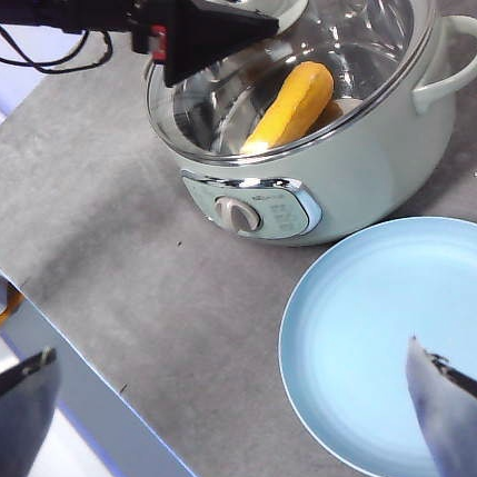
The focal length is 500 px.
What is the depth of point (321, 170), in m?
0.356
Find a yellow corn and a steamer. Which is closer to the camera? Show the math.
Yellow corn: at (290, 107), depth: about 43.9 cm
Steamer: at (350, 178), depth: about 36.7 cm
Depths: 36.7 < 43.9
Closer: steamer
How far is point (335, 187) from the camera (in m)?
0.370
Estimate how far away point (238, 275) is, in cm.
48.1
